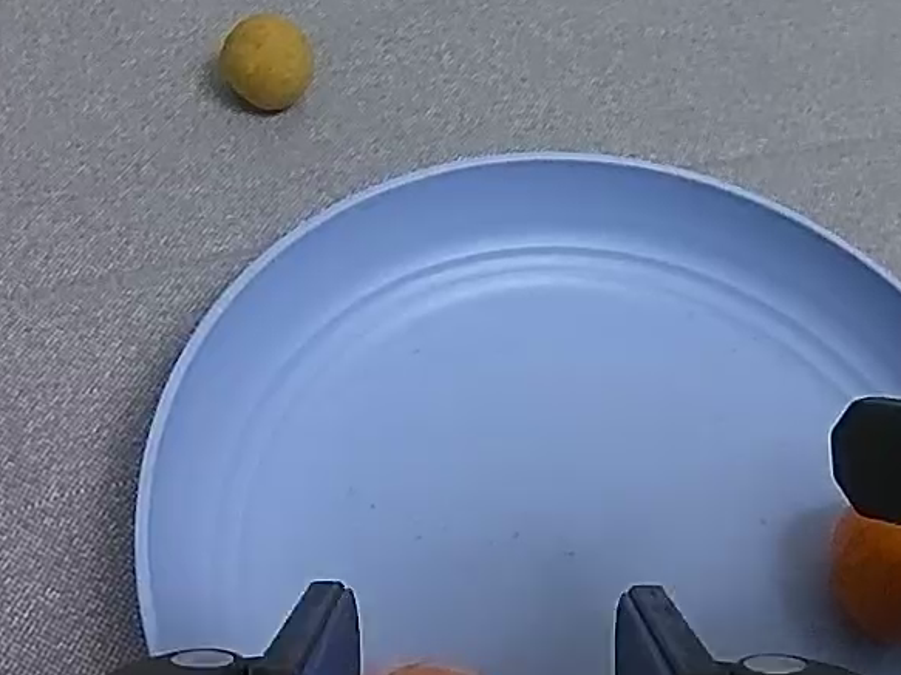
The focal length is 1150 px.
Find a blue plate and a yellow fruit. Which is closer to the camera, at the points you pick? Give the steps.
Blue plate: at (527, 354), depth ≈ 27.2 cm
Yellow fruit: at (263, 65), depth ≈ 30.7 cm
Depths: 27.2 < 30.7
Closer to the camera: blue plate
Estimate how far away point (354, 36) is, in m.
0.343
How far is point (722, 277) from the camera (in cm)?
29.0
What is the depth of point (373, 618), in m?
0.228
